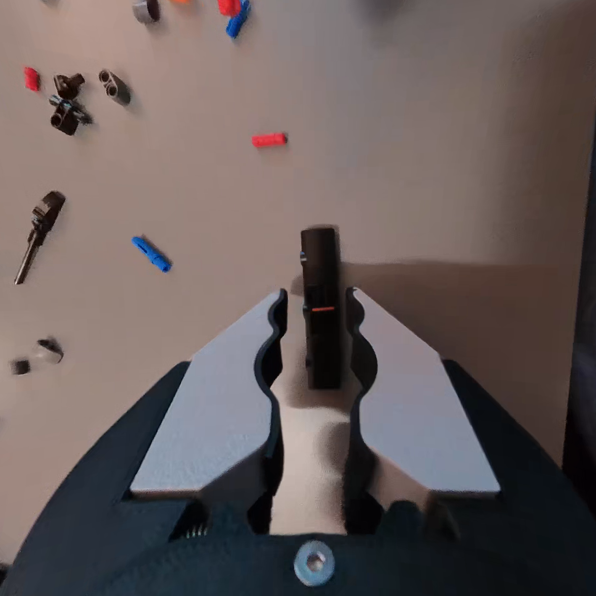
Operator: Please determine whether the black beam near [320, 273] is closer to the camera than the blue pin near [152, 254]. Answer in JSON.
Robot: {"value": true}
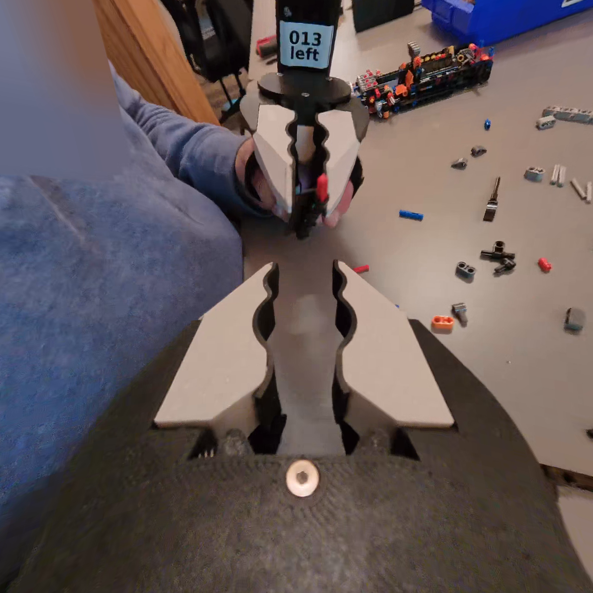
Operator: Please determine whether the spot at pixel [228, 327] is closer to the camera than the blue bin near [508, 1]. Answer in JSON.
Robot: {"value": true}
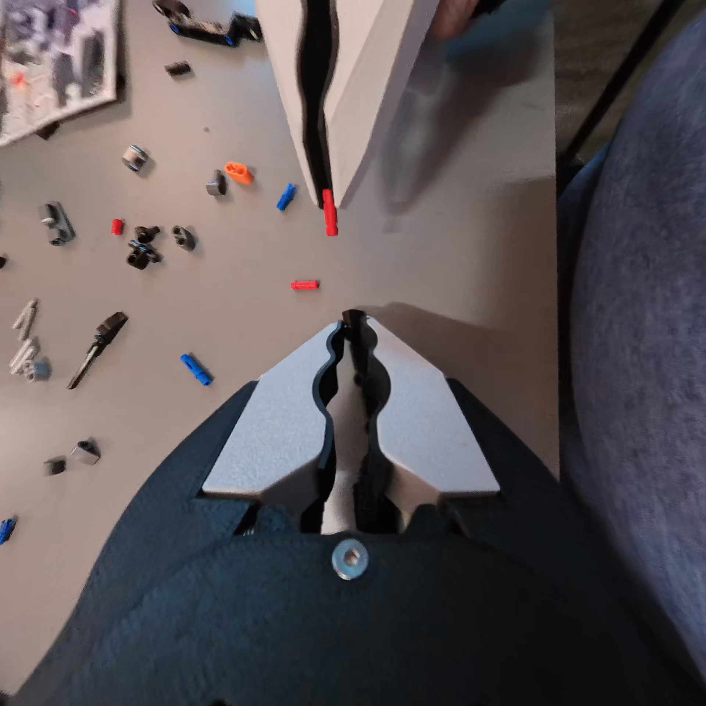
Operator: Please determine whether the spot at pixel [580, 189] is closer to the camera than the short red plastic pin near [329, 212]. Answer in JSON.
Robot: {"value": false}
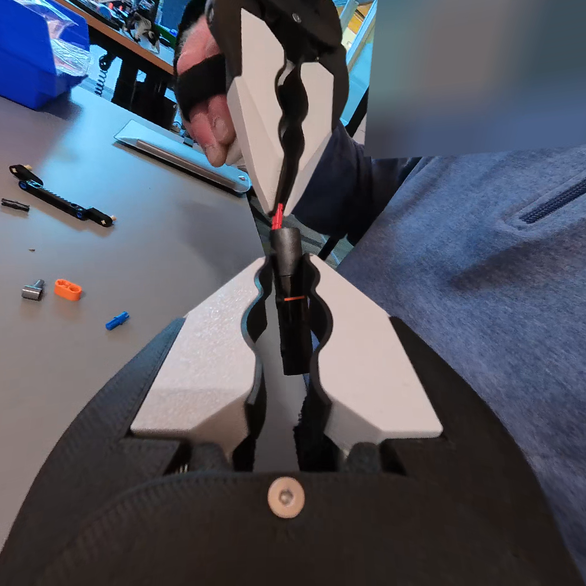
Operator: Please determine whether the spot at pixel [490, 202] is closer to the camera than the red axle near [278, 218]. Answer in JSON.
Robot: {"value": false}
